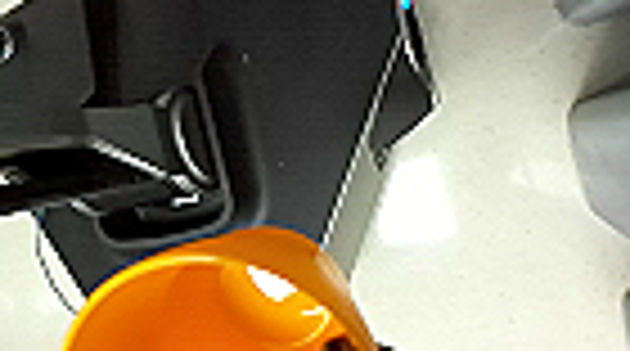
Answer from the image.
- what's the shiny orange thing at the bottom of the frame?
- looks like a plastic bowl
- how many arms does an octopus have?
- eight
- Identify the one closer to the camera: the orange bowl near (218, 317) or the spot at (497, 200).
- The orange bowl near (218, 317)
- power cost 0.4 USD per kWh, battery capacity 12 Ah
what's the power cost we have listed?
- The power cost is 0.4 USD per kWh.
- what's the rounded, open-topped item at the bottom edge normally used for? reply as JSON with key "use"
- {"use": "holding food or small items"}
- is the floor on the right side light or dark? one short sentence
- The floor is light, close to off-white.
